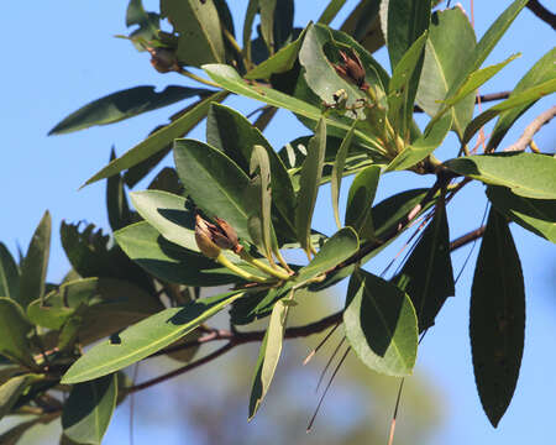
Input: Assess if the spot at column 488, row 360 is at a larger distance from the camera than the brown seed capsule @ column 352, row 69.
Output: yes
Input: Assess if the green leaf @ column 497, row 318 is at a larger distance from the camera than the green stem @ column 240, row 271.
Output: yes
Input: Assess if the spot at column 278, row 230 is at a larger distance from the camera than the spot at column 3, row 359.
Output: no
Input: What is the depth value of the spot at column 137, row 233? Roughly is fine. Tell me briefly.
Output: Maybe 578 mm.
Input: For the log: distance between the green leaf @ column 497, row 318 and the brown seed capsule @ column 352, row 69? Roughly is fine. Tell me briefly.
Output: Somewhere around 175 mm.
